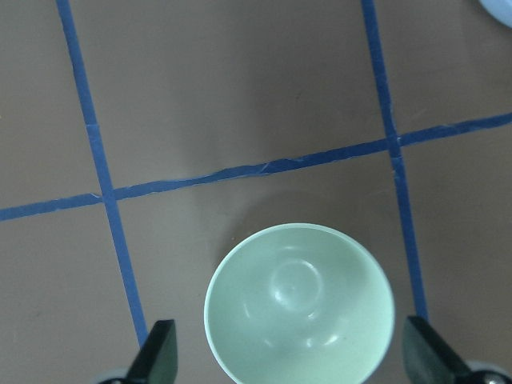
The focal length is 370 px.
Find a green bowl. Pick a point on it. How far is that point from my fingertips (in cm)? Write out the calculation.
Where the fingertips would meet: at (286, 326), depth: about 16.0 cm
Green bowl: at (299, 308), depth: about 31.1 cm
Ahead = object depth - fingertip depth = 31.1 - 16.0 = 15.1 cm
Right of the fingertips: about 2.2 cm
Down from the fingertips: about 3.9 cm
Straight-line distance = sqrt(ahead^2 + right^2 + down^2) = sqrt(15.1^2 + 2.2^2 + 3.9^2) = 15.7 cm
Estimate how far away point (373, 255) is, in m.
0.32
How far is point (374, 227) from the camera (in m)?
0.31
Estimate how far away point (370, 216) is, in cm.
31.3
